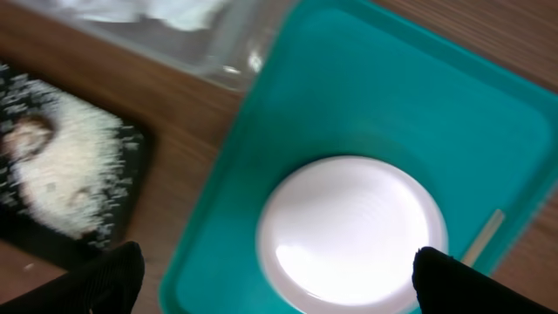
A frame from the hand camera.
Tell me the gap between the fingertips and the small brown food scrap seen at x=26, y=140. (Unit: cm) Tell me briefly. approx 35.7 cm
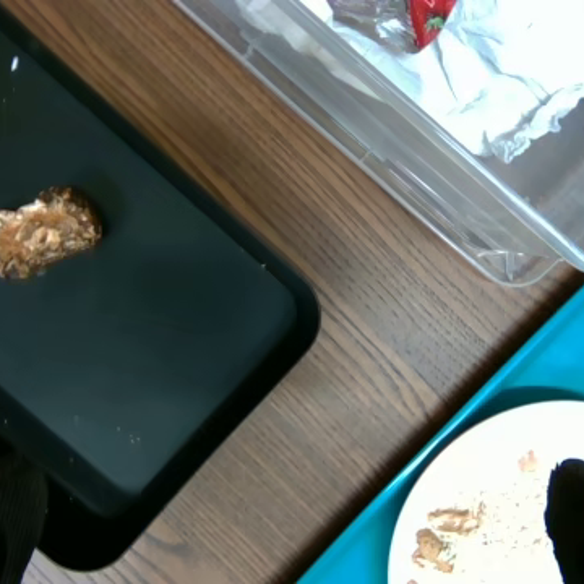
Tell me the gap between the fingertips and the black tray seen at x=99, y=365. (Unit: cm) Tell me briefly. approx 23.0 cm
